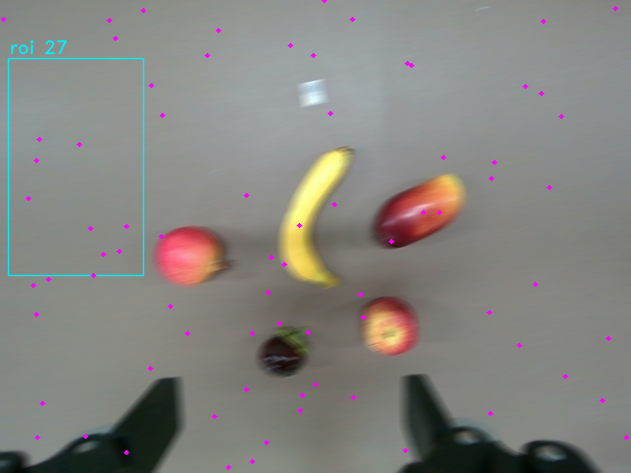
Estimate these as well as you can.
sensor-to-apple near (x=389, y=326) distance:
49.4 cm.
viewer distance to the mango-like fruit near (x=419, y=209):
46.2 cm.
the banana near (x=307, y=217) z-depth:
49.1 cm.
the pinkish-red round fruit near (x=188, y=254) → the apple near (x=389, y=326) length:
27.1 cm.
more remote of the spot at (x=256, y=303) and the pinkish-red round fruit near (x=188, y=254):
The spot at (x=256, y=303).
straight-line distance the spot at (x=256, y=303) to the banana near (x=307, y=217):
15.8 cm.
